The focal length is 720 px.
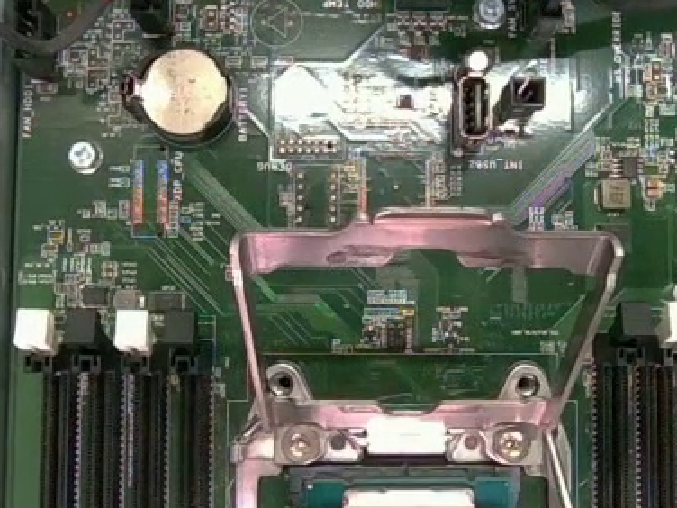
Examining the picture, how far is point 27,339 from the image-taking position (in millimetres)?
148

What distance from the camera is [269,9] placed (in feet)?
0.57

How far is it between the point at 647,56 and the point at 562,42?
0.02 m

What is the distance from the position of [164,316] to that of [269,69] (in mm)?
63

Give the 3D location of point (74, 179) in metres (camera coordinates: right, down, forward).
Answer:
(-0.061, -0.017, 0.169)

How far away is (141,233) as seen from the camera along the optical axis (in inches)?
6.60

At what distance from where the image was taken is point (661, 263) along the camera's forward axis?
164 millimetres

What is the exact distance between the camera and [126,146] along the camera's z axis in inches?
6.68

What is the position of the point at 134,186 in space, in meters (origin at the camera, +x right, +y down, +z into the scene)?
(-0.047, -0.016, 0.169)

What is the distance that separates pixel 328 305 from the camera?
0.17 metres

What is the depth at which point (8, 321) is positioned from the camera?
165mm

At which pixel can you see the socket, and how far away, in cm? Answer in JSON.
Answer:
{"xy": [398, 476], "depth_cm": 15.4}

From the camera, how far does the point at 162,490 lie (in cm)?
16.0

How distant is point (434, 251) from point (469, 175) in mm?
19

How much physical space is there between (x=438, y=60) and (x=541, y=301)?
0.06 m
